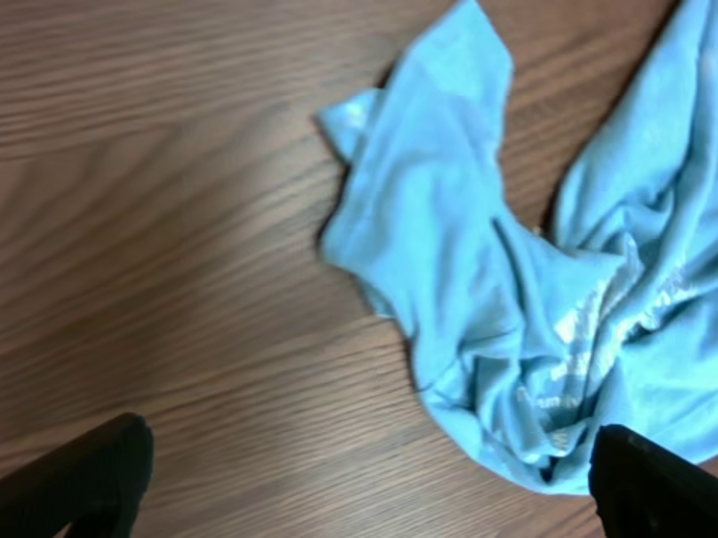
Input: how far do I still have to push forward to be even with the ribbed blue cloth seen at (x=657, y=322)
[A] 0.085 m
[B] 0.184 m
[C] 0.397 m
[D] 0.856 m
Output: B
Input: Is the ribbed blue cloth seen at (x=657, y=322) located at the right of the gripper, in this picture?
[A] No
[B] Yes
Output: B
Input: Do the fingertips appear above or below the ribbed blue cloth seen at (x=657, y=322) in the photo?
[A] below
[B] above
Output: A
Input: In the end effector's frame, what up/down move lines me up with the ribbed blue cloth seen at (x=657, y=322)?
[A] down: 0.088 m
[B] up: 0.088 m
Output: A
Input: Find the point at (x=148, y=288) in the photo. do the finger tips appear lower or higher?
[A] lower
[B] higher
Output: A
